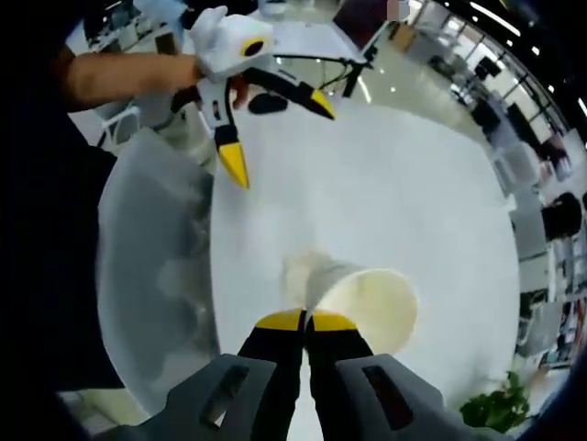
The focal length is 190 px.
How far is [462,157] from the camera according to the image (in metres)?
0.542

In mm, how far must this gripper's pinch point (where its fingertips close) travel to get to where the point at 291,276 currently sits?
198

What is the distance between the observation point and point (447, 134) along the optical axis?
1.846ft

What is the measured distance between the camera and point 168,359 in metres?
0.208

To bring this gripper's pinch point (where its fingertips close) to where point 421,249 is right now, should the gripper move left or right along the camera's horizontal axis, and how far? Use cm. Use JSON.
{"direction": "right", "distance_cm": 25.5}

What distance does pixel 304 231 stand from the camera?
0.347 metres

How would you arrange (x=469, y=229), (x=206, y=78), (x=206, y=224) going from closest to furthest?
1. (x=206, y=78)
2. (x=206, y=224)
3. (x=469, y=229)

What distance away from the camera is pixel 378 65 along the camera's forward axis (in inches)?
91.96

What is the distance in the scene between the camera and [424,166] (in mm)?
463

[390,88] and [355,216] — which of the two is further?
[390,88]

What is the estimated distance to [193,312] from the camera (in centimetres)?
29.7

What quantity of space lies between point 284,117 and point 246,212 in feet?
0.853

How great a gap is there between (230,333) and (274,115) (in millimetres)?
476

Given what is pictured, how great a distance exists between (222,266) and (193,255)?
0.073m

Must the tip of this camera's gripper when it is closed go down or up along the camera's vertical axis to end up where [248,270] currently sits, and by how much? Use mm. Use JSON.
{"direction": "down", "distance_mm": 25}

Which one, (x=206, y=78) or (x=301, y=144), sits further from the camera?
(x=301, y=144)

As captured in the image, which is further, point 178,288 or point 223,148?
point 178,288

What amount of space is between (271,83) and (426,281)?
0.470 meters

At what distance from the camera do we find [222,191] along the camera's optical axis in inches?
13.51

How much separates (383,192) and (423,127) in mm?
382

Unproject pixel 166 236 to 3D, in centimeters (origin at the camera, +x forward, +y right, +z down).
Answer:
(26.7, -23.1, 2.3)

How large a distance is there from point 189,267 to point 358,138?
18.71 inches

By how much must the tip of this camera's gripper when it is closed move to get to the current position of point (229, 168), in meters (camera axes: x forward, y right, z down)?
(0.049, -0.084, -0.109)

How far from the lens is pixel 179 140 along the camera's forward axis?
3.517 ft

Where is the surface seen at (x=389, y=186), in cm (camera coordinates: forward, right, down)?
(41.3, 19.7, -8.2)

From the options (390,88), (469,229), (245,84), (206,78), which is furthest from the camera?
(390,88)

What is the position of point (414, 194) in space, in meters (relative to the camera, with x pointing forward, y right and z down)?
(0.422, 0.272, -0.070)
